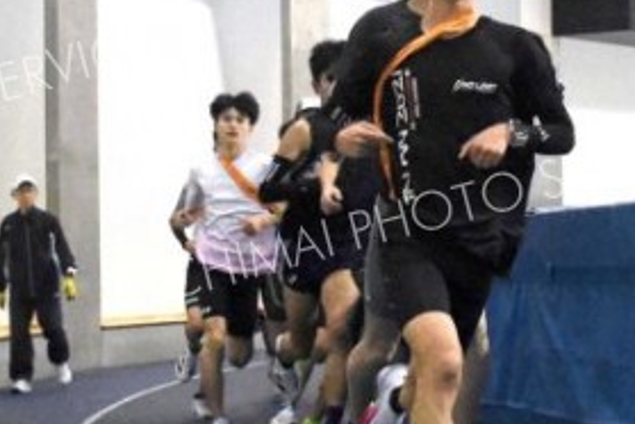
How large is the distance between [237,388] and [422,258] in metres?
7.57

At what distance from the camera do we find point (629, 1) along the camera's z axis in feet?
66.9

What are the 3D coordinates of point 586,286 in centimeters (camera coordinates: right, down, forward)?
(112, 31, 625)

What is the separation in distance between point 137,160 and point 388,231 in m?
12.4

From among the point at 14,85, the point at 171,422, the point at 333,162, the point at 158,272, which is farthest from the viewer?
the point at 158,272

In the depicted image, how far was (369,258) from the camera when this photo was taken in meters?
4.92

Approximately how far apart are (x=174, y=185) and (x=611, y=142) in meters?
9.36

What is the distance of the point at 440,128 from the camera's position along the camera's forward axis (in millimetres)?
4592

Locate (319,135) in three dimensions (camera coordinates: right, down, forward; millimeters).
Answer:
(11, -326, 6520)

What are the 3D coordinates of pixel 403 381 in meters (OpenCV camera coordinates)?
(0.29, 0.57, 5.08)

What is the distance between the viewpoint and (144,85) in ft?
55.9

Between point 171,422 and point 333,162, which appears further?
point 171,422

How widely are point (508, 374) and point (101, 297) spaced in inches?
381

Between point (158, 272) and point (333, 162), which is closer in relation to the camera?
point (333, 162)

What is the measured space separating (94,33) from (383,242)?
10921 millimetres

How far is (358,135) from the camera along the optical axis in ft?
15.1

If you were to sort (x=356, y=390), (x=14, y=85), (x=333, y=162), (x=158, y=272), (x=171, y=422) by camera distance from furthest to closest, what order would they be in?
1. (x=158, y=272)
2. (x=14, y=85)
3. (x=171, y=422)
4. (x=333, y=162)
5. (x=356, y=390)

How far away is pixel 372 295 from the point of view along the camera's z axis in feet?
16.3

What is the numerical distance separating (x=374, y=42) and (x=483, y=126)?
0.47 m

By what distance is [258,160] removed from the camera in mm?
8208

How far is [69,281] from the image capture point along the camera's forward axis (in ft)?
44.7

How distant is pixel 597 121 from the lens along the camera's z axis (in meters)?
24.1

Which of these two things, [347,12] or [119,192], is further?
[347,12]
